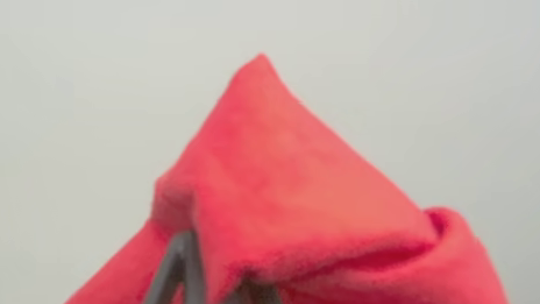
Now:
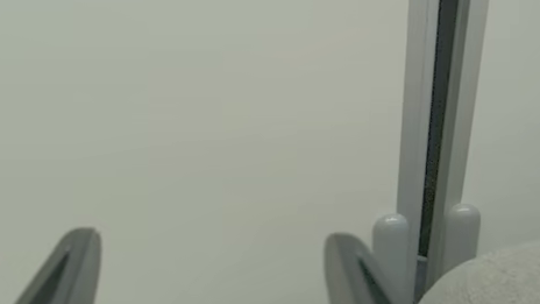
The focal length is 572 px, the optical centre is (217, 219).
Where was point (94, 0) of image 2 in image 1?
[376, 4]
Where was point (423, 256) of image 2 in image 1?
out of view
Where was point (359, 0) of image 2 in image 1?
out of view
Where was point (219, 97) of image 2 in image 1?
[486, 122]
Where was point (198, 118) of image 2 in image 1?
[456, 140]
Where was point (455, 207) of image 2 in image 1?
out of view
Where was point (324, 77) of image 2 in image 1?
out of view
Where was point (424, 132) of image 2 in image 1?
out of view
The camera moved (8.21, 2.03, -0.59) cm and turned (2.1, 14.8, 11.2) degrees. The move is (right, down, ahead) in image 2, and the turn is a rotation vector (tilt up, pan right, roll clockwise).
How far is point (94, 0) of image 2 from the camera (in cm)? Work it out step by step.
Match in image 1: (376, 4)
Lens distortion: small
Without the rotation = (376, 4) rotated by (-2.1, -14.8, -11.2) degrees = (184, 22)
Shift in x = 184 − 94 = 90 px
Pixels from centre = 184 − 217 = -33 px
Depth = (focal length × move right − pixels from centre × move ahead) ÷ shift = (572 × 8.21 − (-33) × (-0.59)) ÷ 90 = (4696.12 − 19.47) ÷ 90 = 4676.65 ÷ 90 = 52.0 cm
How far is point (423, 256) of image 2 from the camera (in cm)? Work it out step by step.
Match in image 1: out of view, so can't triangulate
Depth by eye ≈ 68.3 cm
